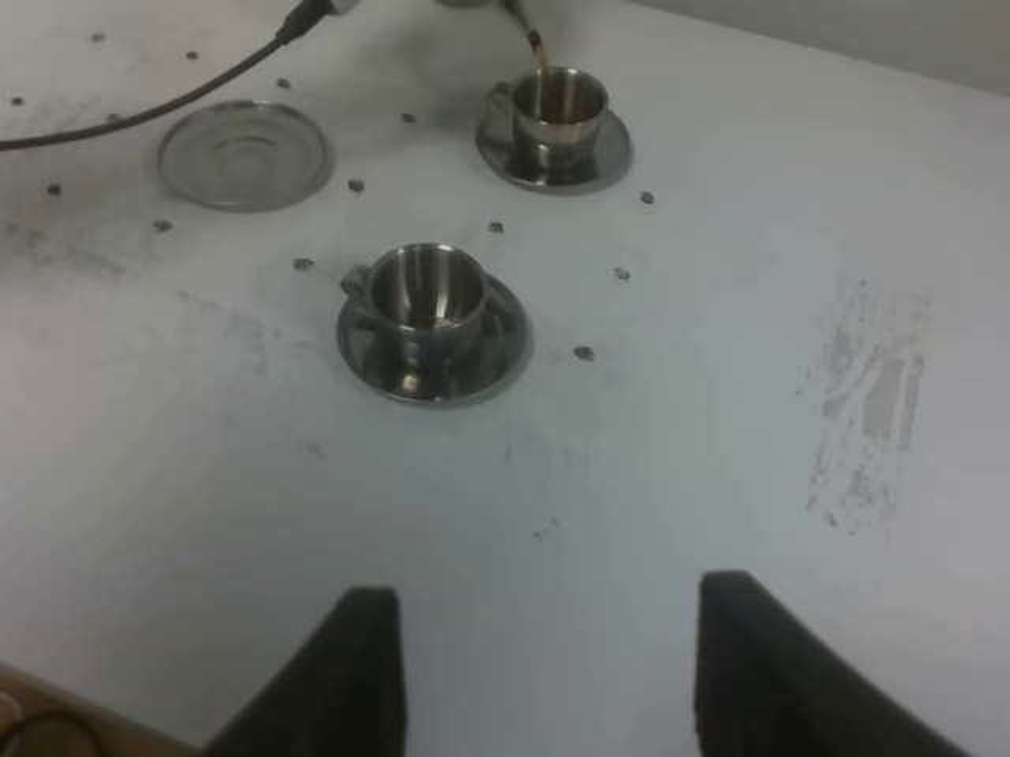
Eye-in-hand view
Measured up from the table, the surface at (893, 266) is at 0.000m.
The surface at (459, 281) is 0.033m above the table.
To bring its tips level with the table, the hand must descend 0.245m.
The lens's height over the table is 0.356m.
